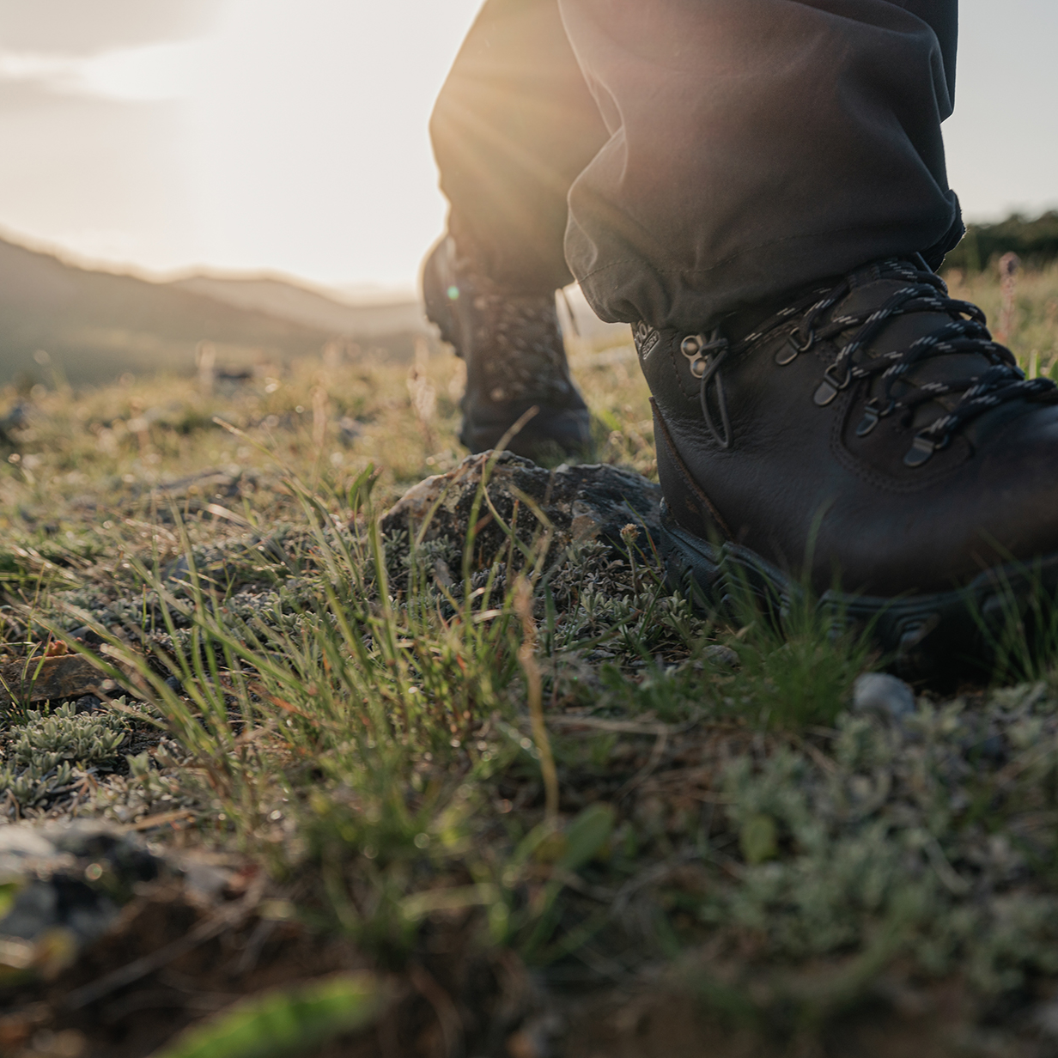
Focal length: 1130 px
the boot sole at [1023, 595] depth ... 45.2 centimetres
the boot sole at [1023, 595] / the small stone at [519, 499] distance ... 30.2 centimetres
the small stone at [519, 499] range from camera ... 66.8 centimetres
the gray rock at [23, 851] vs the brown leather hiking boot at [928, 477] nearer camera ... the gray rock
